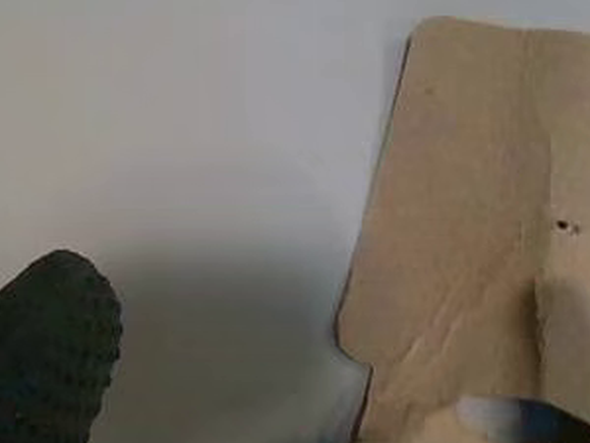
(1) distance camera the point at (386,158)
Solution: I'd say 0.147 meters.
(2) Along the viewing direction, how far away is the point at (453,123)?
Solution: 0.150 meters or so.
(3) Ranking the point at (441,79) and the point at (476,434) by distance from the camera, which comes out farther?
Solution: That would be the point at (441,79).
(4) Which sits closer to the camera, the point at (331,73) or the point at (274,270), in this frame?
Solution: The point at (274,270) is closest.
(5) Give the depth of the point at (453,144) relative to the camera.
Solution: It's about 0.148 meters away.
